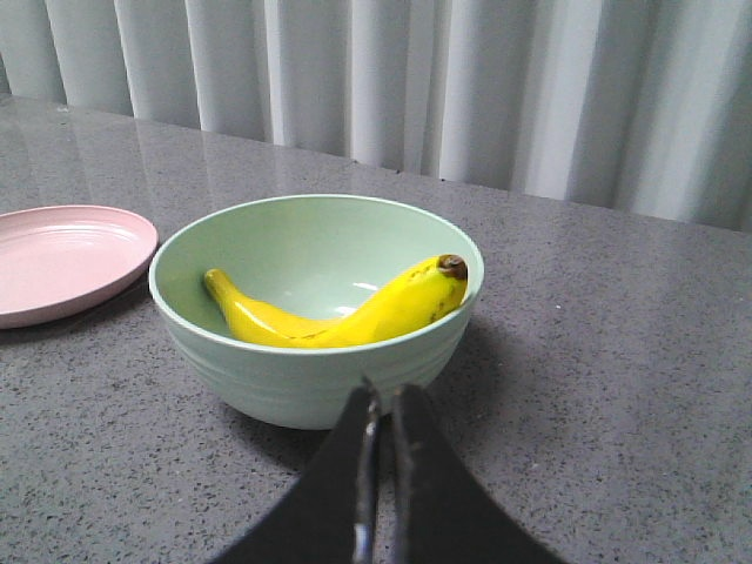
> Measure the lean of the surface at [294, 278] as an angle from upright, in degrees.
31
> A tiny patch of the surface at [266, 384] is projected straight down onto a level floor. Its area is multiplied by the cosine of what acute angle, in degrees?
78
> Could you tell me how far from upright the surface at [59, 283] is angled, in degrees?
87
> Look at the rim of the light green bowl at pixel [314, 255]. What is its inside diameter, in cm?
19
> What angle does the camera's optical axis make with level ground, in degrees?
30
